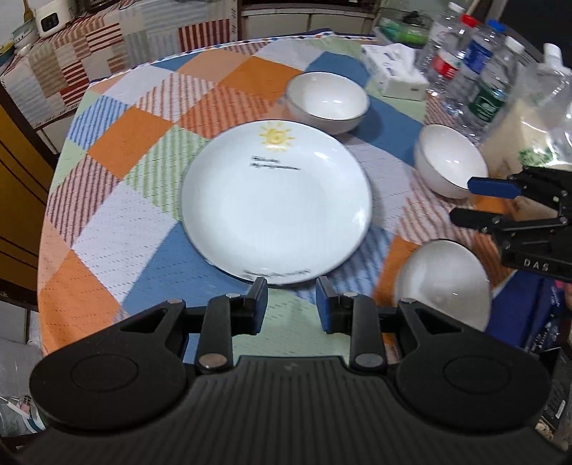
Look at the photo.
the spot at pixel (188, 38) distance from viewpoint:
99 cm
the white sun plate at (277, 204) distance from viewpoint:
29 cm
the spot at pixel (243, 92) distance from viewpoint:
42 cm
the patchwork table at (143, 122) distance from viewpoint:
38 cm
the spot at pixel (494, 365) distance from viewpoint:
5 cm
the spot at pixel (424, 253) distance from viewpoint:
25 cm
